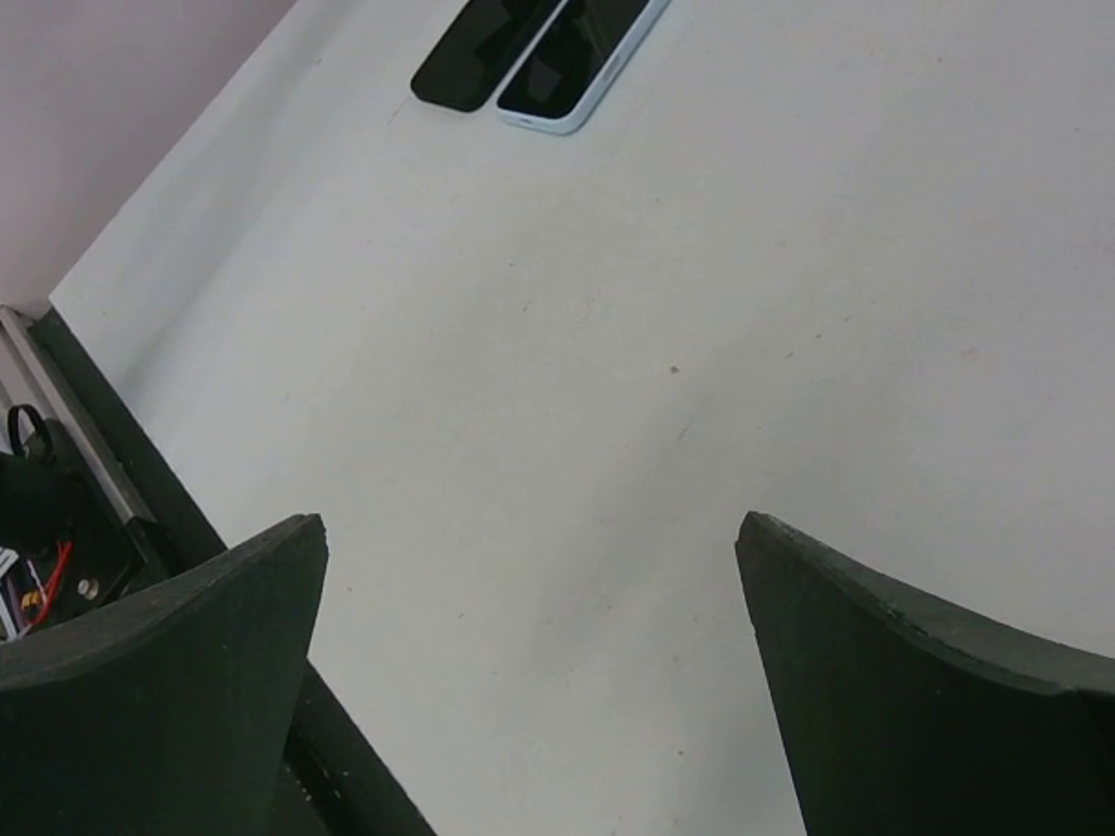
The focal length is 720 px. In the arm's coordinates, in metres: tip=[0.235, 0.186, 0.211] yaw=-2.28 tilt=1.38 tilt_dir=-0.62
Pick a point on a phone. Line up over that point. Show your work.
Phone: at (587, 44)
Where the gripper would land: (718, 672)
Gap right in the image ≈ -0.034 m
Gap up in the image ≈ 0.402 m
Image right, in the arm's axes = (cos(yaw), sin(yaw)) = (cos(-2.28), sin(-2.28)) = (-0.651, -0.759)
Image up, in the arm's axes = (-sin(yaw), cos(yaw)) = (0.759, -0.651)
Move = gap right × image right + gap up × image up = -0.034 × (-0.651, -0.759) + 0.402 × (0.759, -0.651) = (0.327, -0.236) m
Goal = tip + move = (0.235, 0.186) + (0.327, -0.236) = (0.562, -0.050) m
Length of the move = √(0.327² + (-0.236)²) = 0.403 m
Lined up before the move (within 0.02 m)? 0.403 ≥ 0.02, so no
